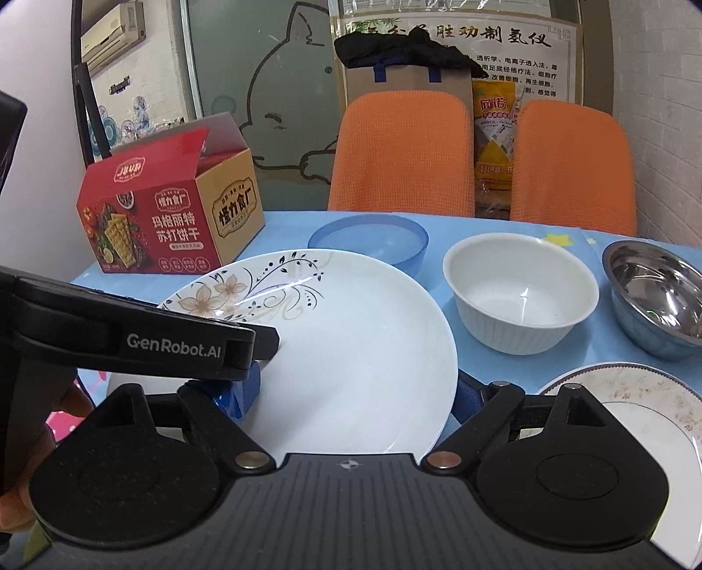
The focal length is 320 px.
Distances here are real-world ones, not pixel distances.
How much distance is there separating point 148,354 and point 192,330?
0.02 meters

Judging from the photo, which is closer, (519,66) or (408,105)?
(408,105)

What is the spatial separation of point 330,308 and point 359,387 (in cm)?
5.2

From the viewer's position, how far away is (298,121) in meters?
1.30

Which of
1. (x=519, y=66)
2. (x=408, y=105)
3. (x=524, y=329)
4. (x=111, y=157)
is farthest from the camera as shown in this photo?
(x=519, y=66)

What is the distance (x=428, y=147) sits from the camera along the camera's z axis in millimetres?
716

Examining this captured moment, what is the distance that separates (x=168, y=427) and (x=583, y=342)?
25.9 cm

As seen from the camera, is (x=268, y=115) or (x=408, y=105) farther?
(x=268, y=115)

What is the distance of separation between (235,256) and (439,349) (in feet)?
0.95

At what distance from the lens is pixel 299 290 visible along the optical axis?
0.19 metres

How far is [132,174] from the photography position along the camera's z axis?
0.963ft

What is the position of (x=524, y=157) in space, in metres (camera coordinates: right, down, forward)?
(0.414, -0.306, 0.672)

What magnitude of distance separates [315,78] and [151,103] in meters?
1.04

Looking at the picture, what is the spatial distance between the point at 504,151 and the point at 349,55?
0.62 meters

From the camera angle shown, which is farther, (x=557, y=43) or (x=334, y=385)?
(x=557, y=43)

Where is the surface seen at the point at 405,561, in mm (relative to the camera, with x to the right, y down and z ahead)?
(7, 38, 32)

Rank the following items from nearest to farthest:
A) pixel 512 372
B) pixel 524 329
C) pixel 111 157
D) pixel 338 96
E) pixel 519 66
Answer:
pixel 524 329
pixel 512 372
pixel 111 157
pixel 519 66
pixel 338 96

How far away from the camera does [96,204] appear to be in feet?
1.01

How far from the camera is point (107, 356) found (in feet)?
0.21

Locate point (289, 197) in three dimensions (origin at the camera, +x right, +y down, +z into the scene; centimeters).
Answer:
(-30.3, -41.9, 153.9)

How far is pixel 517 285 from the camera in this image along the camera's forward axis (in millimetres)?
246

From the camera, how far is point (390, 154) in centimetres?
75.7

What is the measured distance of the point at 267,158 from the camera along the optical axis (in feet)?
4.77
